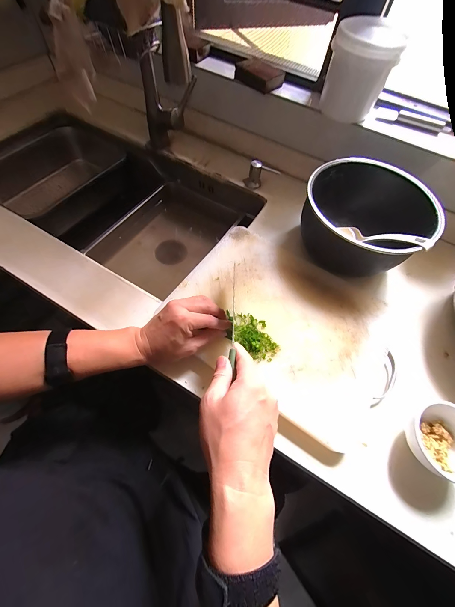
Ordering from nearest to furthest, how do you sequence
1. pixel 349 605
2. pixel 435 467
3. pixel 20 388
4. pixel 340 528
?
pixel 20 388, pixel 435 467, pixel 349 605, pixel 340 528

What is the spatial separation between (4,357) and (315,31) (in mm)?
1203

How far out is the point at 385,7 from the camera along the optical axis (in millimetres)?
463

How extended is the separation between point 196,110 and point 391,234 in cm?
57.3

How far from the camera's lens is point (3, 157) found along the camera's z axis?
67.2cm

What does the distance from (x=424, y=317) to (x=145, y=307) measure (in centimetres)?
52.4

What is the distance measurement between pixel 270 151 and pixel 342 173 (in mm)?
243

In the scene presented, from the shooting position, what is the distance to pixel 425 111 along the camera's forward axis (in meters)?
0.53

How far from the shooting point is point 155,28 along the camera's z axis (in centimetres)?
43.8

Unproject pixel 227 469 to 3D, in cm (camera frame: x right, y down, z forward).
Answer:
(0.0, 13.9, 20.9)

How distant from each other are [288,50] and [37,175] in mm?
916

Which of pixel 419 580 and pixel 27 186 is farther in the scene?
pixel 27 186

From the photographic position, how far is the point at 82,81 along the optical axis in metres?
0.53

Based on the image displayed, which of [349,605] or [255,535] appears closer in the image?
[255,535]

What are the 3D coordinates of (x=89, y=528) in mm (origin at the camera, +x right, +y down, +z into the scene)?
(-148, 241, 267)

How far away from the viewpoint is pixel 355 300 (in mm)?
457

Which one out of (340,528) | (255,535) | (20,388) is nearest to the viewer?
(255,535)

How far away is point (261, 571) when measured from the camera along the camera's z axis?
0.596ft

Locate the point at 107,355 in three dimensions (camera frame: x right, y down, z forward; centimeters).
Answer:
(-15.9, 6.9, 32.9)

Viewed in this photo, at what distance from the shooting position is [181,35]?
387 mm

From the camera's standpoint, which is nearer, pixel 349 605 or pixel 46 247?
pixel 46 247

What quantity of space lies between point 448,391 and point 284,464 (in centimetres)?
83.4

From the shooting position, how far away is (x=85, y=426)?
0.43 m
